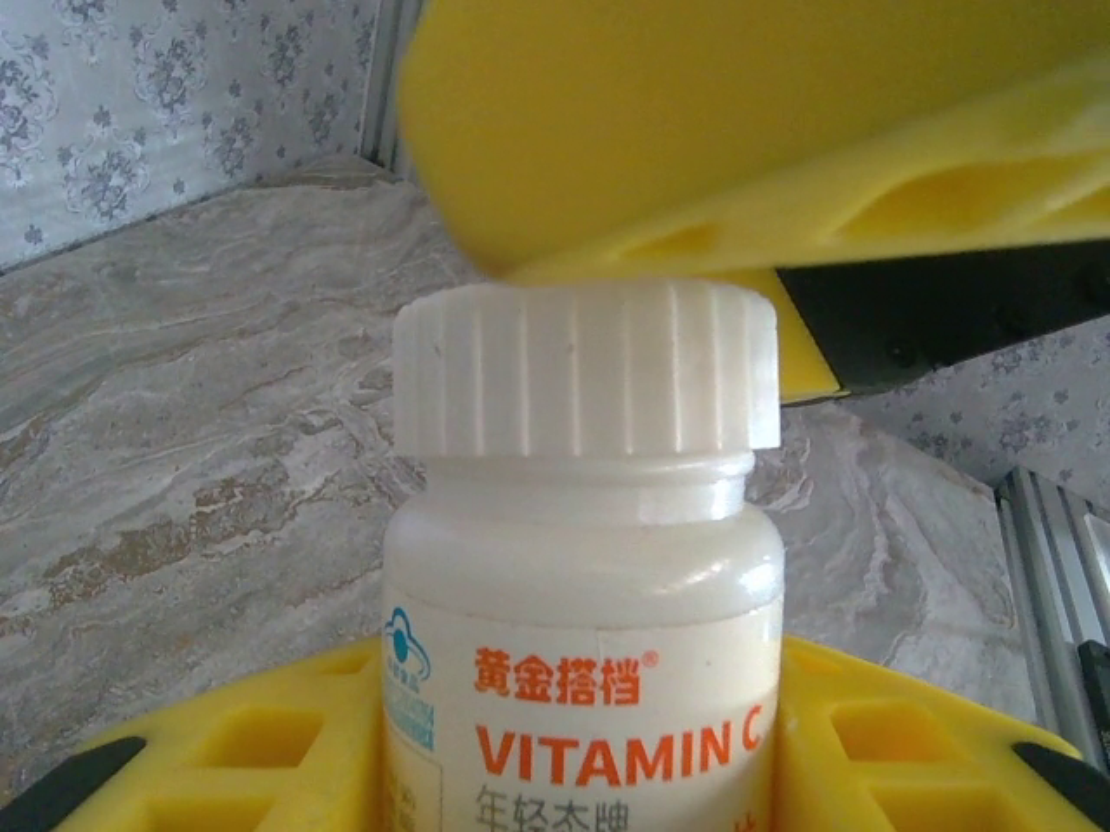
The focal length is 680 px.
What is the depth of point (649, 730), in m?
0.059
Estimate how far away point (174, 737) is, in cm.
6.4
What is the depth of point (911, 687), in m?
0.077
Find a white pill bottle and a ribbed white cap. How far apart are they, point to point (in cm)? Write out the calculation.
White pill bottle: at (580, 676), depth ≈ 5.8 cm
Ribbed white cap: at (587, 368), depth ≈ 5.8 cm
Gap across the image ≈ 2.6 cm
Depth gap = 5.8 − 5.8 = 0.0 cm
Distance = √(gap across the image² + depth gap²) = √(2.6² + 0.0²) = 2.6 cm
